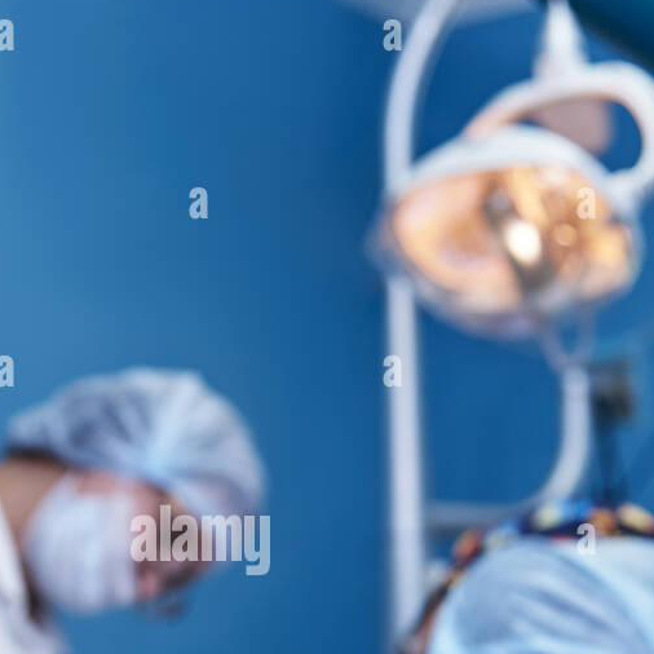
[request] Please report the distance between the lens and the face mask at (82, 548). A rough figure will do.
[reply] 2.1 metres.
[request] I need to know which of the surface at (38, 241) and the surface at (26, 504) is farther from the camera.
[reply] The surface at (38, 241).
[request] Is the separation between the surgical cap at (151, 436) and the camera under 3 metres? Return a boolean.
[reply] True
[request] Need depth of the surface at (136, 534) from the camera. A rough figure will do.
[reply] 2.1 metres.
